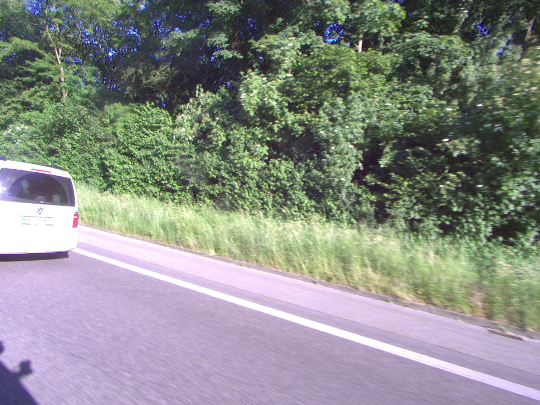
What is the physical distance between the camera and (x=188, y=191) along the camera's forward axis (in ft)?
56.8

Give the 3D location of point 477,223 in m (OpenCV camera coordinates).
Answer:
(6.00, 0.60, 9.74)

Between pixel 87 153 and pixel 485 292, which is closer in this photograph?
pixel 485 292

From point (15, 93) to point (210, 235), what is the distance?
31252 mm

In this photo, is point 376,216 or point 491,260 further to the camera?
point 376,216

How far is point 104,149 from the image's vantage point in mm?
19621

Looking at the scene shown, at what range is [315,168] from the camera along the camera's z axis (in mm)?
12463

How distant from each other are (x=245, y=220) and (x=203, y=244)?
1809mm

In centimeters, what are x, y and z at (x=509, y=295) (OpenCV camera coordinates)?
(458, 171, 643)

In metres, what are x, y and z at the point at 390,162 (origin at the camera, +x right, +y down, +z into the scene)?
(4.02, -1.30, 11.23)

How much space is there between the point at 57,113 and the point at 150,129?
9.41 m

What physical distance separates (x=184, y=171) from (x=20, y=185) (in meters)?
10.8

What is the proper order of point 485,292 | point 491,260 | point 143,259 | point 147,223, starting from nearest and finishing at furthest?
point 485,292
point 143,259
point 491,260
point 147,223

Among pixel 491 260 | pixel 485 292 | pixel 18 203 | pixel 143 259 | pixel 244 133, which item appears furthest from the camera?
pixel 244 133

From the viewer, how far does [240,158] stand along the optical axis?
13.7 meters

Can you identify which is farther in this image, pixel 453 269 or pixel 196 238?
pixel 196 238

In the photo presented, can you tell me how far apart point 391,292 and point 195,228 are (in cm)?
617

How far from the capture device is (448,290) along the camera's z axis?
687 centimetres

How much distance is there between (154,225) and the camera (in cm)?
1148

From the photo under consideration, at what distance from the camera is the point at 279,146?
1404cm

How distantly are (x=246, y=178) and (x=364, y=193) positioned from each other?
4794 mm

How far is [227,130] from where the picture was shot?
14.3 meters

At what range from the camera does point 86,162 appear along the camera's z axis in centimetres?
2022
